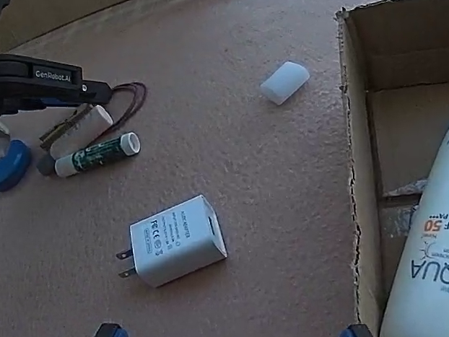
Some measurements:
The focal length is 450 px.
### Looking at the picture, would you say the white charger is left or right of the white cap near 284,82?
Left.

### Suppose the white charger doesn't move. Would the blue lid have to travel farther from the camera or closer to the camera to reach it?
Closer.

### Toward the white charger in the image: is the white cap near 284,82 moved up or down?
Down.

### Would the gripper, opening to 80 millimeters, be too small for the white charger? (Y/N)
N.

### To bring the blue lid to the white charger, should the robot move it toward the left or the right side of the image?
Right.

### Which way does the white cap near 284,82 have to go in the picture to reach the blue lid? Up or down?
Down.

